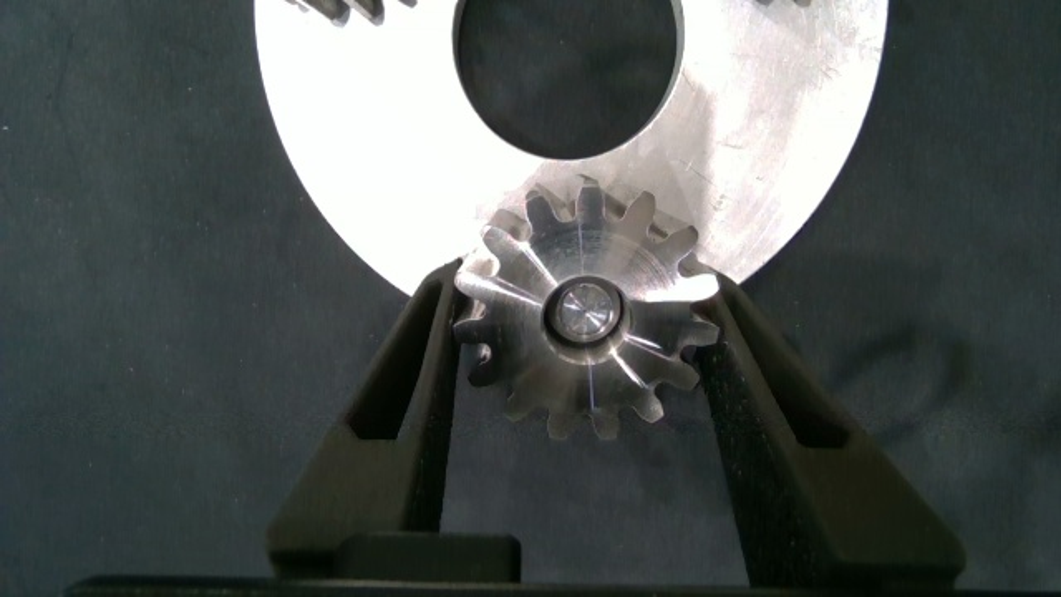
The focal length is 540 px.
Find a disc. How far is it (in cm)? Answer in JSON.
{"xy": [410, 173], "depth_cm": 12.8}
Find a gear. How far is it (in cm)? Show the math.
Position in the image: (584, 289)
Opposite edges: (586, 179), (586, 415)
Size in the image = 415 - 179 = 236 px
True size ~ 4.5 cm
Depth = focal length * true size / size in the image = 540 * 4.5 / 236 = 10.3 cm
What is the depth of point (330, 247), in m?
0.14
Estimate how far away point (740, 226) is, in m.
0.13
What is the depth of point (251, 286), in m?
0.14
